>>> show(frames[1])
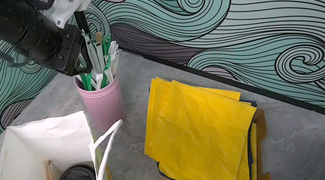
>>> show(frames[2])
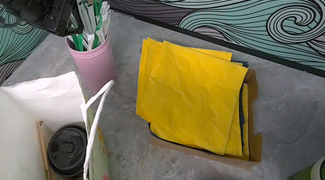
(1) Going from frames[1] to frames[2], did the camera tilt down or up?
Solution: down
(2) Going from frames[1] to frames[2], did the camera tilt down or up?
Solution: down
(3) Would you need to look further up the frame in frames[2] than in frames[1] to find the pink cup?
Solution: yes
